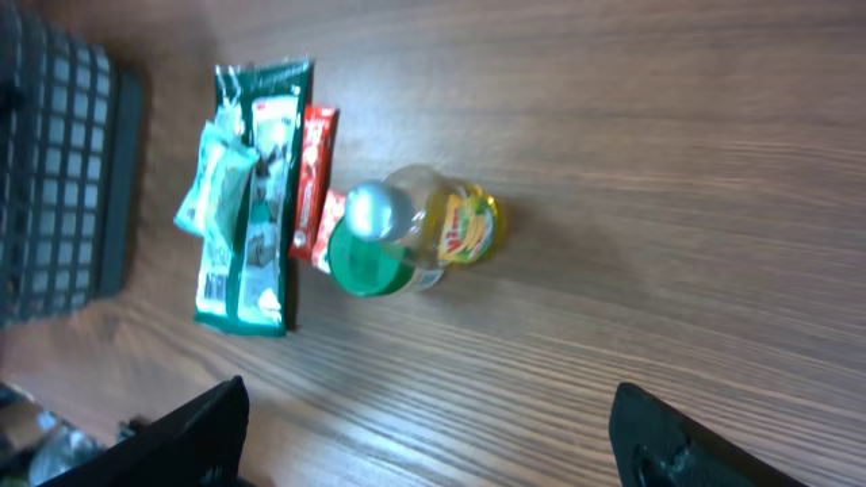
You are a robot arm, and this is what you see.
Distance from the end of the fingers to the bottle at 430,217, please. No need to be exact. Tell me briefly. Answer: Distance from the fingertips to the bottle at 430,217: 162 millimeters.
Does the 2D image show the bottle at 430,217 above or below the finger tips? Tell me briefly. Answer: The bottle at 430,217 appears above the finger tips in the 2D image.
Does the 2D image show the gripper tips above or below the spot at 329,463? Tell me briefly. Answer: In the 2D image, the gripper tips are above the spot at 329,463.
